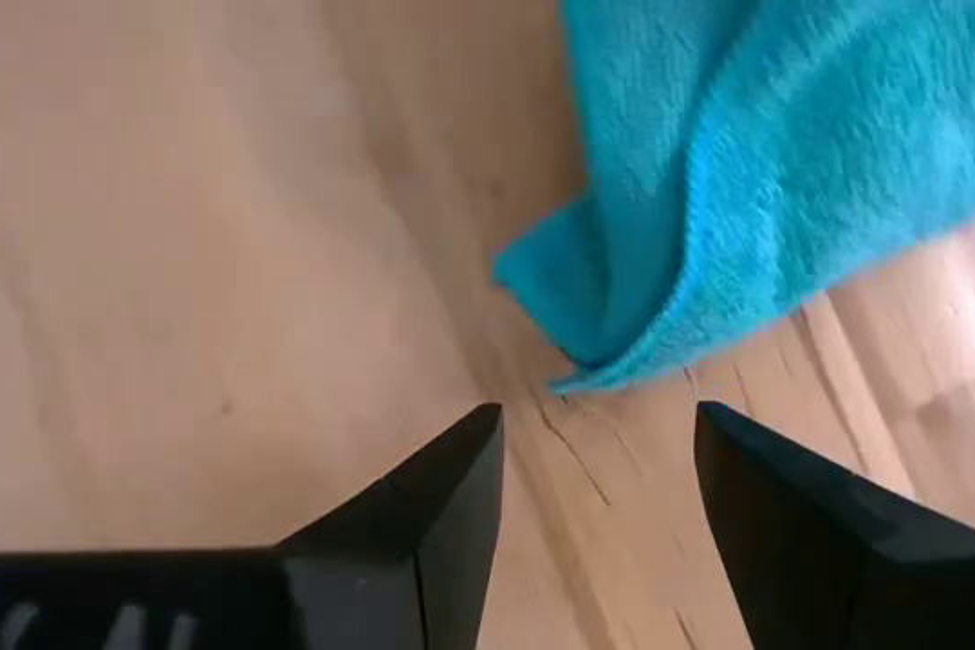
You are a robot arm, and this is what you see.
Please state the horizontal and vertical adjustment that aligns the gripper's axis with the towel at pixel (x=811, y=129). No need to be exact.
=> right 5 cm; up 5 cm
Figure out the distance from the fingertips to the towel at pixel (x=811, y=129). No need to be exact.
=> about 9 cm
